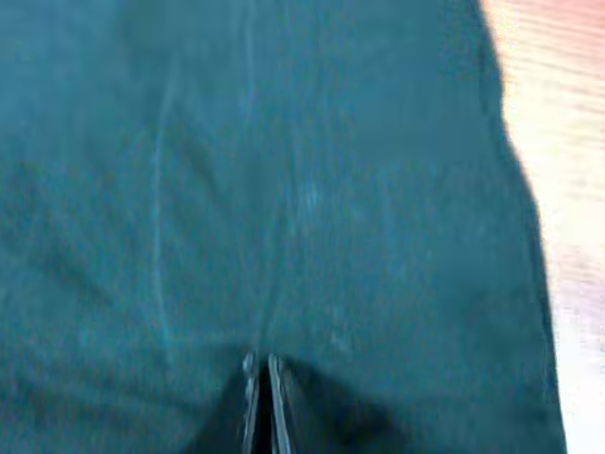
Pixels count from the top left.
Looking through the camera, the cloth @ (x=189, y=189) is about 10.6 cm away.
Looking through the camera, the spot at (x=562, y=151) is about 11.6 cm away.
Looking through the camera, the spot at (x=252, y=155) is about 10.8 cm away.
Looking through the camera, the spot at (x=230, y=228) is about 10.4 cm away.
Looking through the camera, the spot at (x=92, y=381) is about 9.5 cm away.
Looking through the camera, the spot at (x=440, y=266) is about 10.4 cm away.
